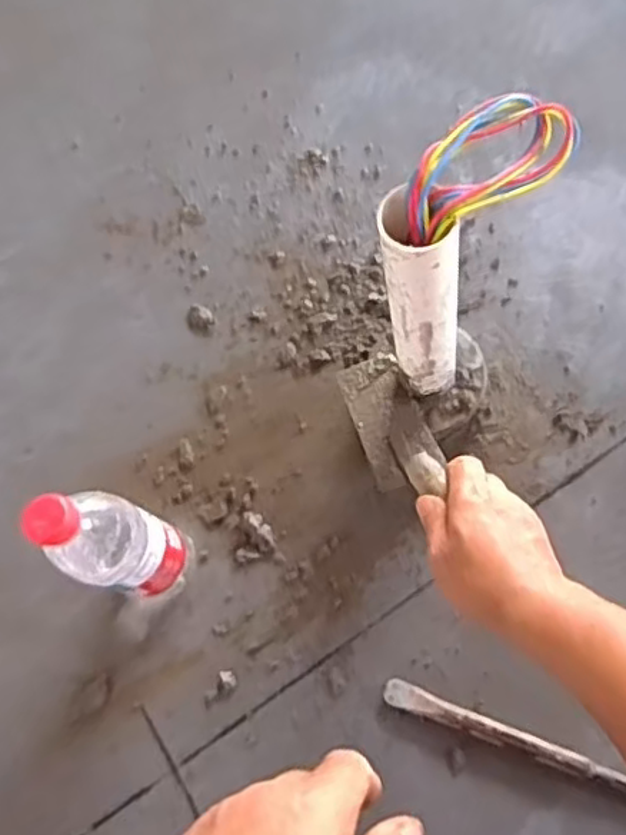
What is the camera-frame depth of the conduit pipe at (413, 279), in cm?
61.0
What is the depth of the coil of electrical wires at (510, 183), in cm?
51.0
